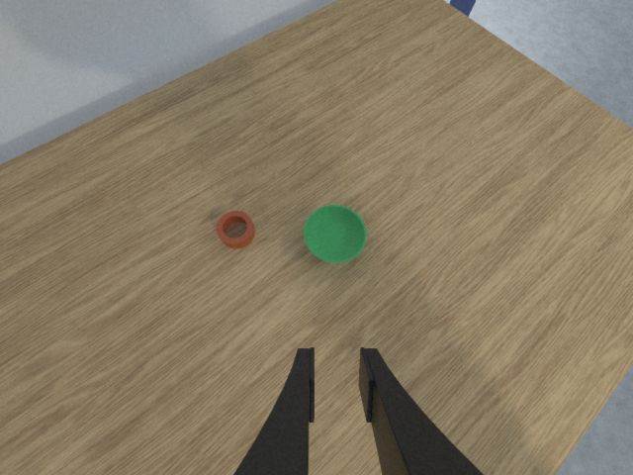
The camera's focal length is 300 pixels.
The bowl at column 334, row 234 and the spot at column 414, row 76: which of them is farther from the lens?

spot at column 414, row 76

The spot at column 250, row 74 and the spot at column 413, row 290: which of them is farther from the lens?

spot at column 250, row 74

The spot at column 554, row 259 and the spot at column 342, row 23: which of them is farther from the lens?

spot at column 342, row 23

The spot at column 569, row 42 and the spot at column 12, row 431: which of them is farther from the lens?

spot at column 569, row 42

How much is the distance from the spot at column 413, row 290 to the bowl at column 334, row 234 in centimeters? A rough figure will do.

13

